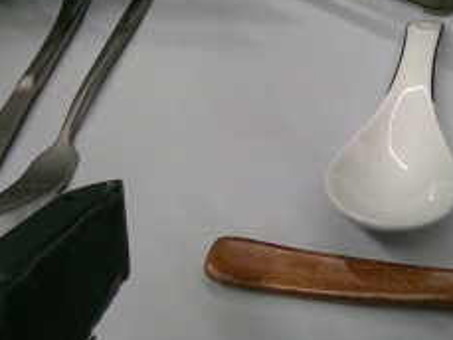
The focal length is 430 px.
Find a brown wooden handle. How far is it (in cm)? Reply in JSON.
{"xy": [256, 265], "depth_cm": 13.6}
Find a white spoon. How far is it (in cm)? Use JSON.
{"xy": [392, 184], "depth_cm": 14.1}
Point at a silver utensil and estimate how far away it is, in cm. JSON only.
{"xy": [48, 174], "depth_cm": 18.2}
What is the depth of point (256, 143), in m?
0.178
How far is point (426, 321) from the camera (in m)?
0.123
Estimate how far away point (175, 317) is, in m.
0.135
